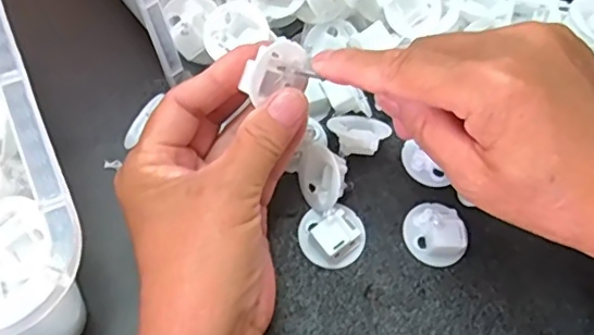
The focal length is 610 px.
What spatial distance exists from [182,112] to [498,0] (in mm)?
194

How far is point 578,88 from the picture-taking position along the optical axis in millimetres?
220

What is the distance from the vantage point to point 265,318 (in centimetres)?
26.0

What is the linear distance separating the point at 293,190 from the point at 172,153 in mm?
76

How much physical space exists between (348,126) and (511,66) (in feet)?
0.383

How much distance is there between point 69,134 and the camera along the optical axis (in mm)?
343

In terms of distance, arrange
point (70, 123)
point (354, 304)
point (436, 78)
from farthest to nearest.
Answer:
1. point (70, 123)
2. point (354, 304)
3. point (436, 78)

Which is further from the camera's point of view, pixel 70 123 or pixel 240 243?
pixel 70 123

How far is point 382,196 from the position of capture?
31.7cm

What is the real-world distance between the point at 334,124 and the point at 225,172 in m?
0.092

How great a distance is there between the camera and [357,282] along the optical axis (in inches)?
11.77

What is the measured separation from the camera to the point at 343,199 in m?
0.312

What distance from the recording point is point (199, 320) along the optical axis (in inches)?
8.90

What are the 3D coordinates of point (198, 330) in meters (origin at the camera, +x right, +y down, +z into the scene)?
(-0.037, 0.061, 0.225)

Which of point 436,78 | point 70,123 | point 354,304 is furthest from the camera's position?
point 70,123

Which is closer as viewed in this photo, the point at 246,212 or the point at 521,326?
the point at 246,212

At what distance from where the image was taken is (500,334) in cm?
29.2

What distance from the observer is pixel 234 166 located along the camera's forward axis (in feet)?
0.813

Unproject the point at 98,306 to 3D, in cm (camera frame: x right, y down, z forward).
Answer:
(-9.8, 6.8, 29.8)

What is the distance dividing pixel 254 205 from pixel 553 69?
12.4 cm

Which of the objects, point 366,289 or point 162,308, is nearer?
point 162,308

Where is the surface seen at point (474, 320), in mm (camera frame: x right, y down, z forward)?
(86, 74, 294)

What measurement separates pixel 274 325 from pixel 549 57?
0.167 metres
